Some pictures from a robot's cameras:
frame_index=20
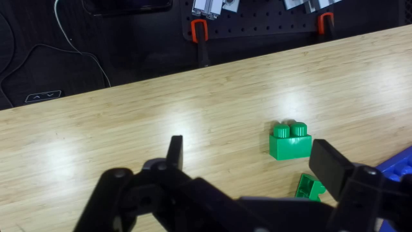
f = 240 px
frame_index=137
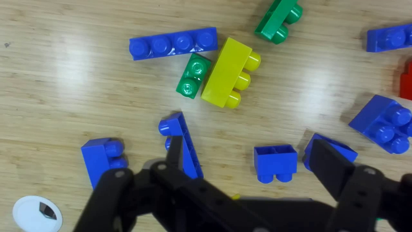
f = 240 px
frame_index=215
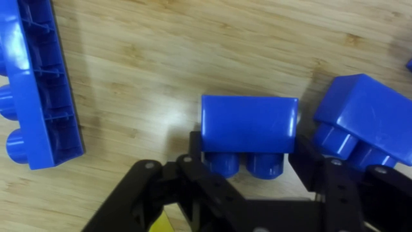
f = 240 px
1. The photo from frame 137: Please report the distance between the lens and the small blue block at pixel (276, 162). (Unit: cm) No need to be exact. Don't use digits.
thirty-eight centimetres
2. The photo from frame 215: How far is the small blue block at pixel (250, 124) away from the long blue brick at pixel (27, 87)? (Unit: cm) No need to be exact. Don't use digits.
fifteen centimetres
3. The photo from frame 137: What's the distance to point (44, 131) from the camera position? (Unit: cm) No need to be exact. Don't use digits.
forty-one centimetres
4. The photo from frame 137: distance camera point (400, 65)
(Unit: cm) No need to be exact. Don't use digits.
thirty-seven centimetres
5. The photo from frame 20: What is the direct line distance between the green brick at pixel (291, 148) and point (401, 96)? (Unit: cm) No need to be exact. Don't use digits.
twenty-five centimetres
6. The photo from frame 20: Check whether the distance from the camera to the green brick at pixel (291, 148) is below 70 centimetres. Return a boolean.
true
